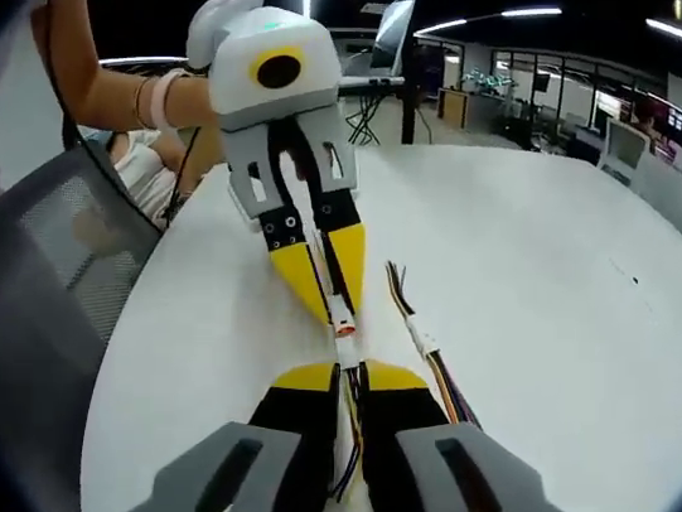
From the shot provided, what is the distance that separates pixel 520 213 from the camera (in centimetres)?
31.3

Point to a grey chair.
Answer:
(20,280)

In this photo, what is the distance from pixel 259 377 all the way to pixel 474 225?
28.0cm

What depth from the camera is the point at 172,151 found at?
0.691m

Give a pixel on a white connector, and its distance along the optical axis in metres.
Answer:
(421, 341), 0.173 metres

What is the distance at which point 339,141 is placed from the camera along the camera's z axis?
0.520ft

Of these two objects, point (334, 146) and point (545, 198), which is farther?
point (545, 198)

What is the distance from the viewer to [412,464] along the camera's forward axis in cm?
4.9

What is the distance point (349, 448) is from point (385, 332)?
0.088 meters

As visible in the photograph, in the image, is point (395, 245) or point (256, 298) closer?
point (256, 298)

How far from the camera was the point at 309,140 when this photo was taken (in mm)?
155

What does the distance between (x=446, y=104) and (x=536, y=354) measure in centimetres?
534.4

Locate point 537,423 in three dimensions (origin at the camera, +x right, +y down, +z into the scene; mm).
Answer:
(127, 111, 111)

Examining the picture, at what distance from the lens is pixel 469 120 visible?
12.863 ft

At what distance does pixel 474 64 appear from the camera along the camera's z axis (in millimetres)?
4194

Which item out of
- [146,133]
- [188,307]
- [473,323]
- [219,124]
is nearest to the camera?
[219,124]

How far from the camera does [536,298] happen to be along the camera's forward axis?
195mm

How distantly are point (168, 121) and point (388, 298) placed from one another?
26.7cm

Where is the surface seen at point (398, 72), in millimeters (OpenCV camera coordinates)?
(121, -382, 448)
